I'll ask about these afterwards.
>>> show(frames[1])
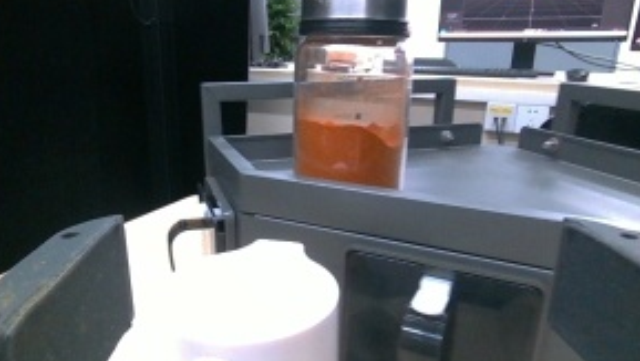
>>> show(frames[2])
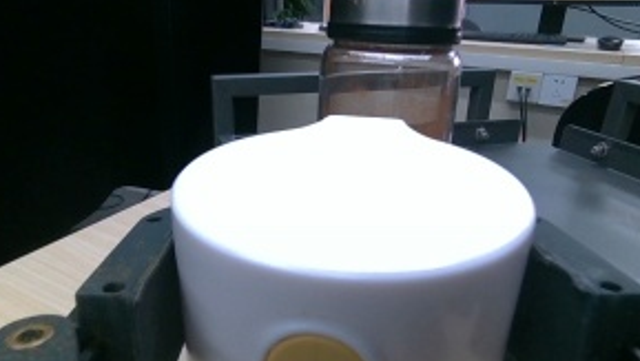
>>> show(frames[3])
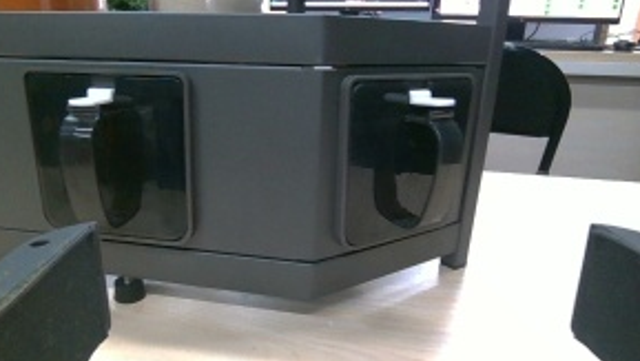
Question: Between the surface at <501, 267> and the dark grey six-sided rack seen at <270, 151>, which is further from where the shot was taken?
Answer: the surface at <501, 267>

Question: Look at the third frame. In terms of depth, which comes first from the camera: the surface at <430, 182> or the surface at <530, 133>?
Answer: the surface at <430, 182>

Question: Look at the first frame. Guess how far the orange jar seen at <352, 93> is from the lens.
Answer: approx. 251 millimetres

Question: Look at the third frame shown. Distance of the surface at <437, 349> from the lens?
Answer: approx. 234 millimetres

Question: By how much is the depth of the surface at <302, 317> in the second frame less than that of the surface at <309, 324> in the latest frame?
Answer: 187 millimetres

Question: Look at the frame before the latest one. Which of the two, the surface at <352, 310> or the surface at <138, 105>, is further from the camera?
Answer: the surface at <138, 105>

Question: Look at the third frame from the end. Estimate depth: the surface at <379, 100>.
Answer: approx. 253 millimetres

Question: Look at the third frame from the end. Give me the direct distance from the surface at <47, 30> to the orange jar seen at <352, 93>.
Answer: approx. 1361 millimetres

